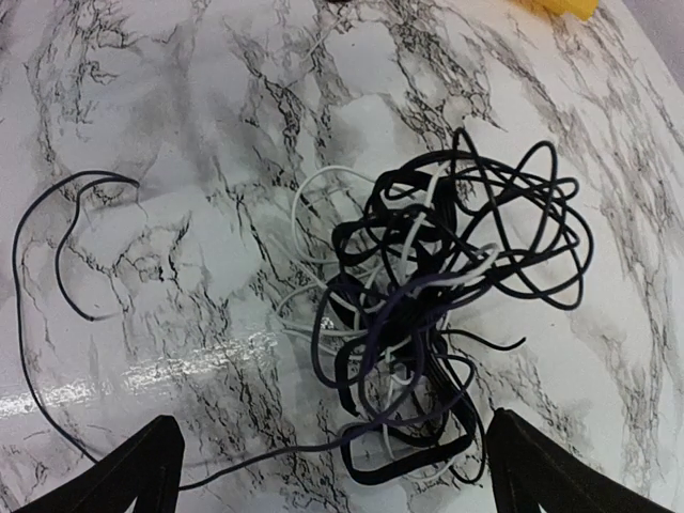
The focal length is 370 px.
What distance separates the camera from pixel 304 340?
6.10 inches

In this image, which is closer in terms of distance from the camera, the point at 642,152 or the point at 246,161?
the point at 246,161

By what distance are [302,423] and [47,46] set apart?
0.932 feet

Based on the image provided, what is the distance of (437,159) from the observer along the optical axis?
0.380 feet

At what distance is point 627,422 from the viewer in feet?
0.530

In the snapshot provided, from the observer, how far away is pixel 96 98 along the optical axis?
16.7 cm

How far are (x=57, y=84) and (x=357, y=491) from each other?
0.280 metres

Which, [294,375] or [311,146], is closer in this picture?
[294,375]

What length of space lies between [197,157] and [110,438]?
142mm

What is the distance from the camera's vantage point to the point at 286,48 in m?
0.183

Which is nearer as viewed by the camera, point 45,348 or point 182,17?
point 45,348

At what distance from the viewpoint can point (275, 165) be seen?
0.169 metres

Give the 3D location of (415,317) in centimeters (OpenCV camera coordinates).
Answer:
(2.4, 1.9, 10.5)

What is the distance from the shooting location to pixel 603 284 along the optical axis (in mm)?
176

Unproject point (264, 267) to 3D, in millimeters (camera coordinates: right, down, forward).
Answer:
(-30, 6, 159)

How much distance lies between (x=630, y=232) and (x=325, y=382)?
21.1 cm

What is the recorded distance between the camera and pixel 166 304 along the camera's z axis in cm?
15.2

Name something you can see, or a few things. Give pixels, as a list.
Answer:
- cables (449,289)
